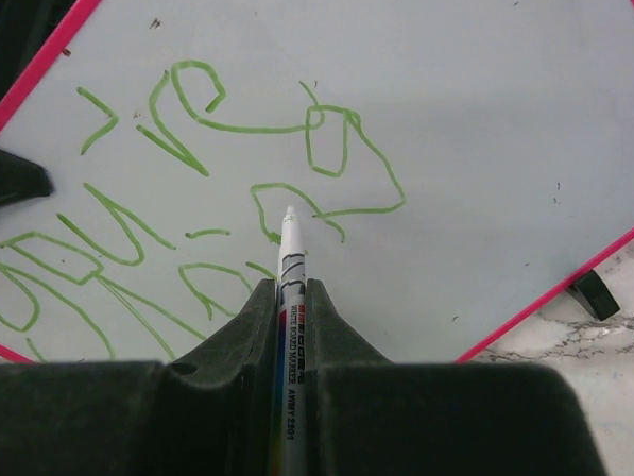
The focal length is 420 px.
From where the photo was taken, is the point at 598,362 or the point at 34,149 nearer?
the point at 34,149

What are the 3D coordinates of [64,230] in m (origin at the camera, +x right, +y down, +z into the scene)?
(-0.121, -0.004, 0.197)

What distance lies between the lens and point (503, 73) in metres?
0.191

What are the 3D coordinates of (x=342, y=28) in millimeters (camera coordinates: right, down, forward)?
(11, -89, 176)

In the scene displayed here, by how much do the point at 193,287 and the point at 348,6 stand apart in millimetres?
156

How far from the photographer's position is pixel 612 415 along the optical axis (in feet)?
0.811

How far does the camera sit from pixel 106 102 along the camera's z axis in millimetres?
170

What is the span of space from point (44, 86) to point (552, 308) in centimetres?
30.4

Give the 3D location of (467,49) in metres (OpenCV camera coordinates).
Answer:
(0.067, -0.084, 0.185)

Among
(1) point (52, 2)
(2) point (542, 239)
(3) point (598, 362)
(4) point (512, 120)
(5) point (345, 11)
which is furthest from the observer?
(1) point (52, 2)

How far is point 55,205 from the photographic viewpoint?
18.9cm

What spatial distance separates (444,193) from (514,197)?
0.127 feet

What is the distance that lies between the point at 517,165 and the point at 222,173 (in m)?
0.148

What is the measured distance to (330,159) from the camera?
0.663ft

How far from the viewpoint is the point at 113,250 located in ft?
0.678

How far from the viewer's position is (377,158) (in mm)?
204

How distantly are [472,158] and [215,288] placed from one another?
15.0 cm

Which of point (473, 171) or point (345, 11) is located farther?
point (473, 171)

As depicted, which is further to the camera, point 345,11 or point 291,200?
point 291,200

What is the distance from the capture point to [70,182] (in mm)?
184

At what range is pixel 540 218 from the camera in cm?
22.7

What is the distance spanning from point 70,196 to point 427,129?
0.554 feet

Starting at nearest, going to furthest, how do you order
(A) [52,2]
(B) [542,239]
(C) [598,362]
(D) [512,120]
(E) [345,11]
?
(E) [345,11]
(D) [512,120]
(B) [542,239]
(C) [598,362]
(A) [52,2]
